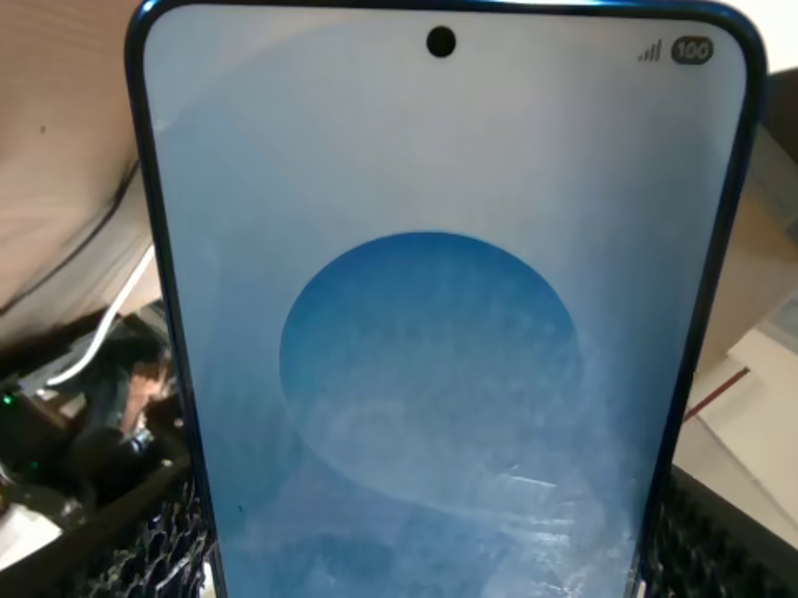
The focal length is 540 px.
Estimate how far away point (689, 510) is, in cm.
7.6
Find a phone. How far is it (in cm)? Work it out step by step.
Location: (444, 171)
Opposite edges: (167, 299), (710, 299)
Span in pixels = 710 - 167 = 543 px
Physical span: about 7.4 cm
Depth = focal length * physical span / span in pixels = 540 * 7.4 / 543 = 7.4 cm
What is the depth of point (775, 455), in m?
2.508
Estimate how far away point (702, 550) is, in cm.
7.2
